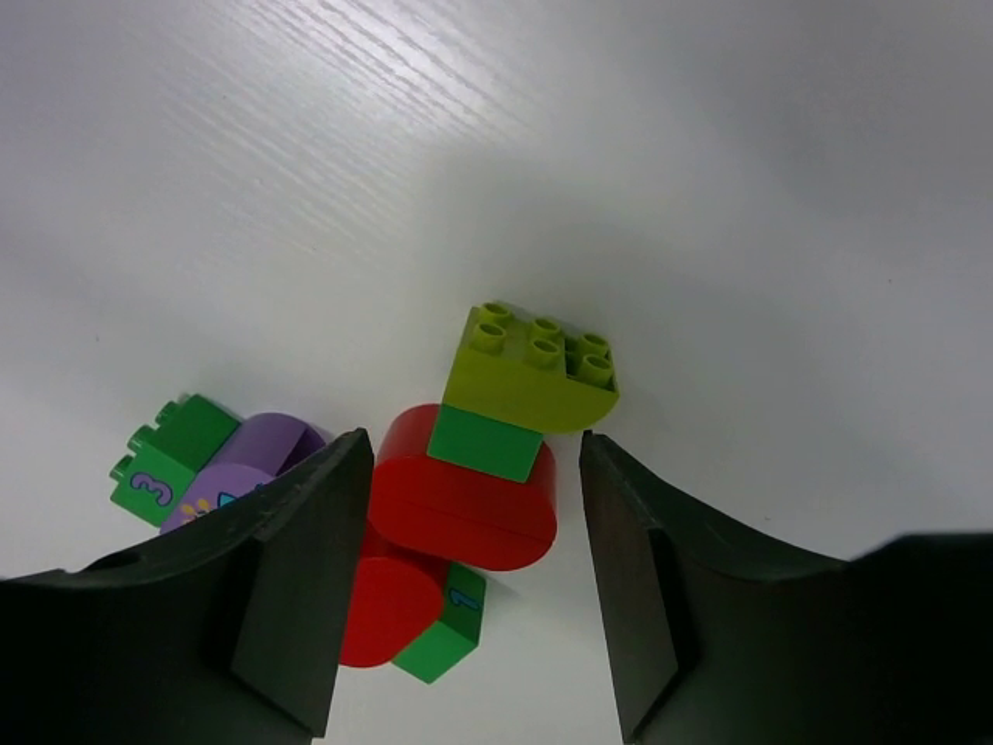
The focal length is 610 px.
Prompt: Would an arrow drawn from the gripper pointing toward the large green lego brick at column 152, row 477 aim to the left or right?
Response: left

Prompt: Would someone who claims the large green lego brick at column 152, row 477 lies left of the image centre be mistaken?
Response: no

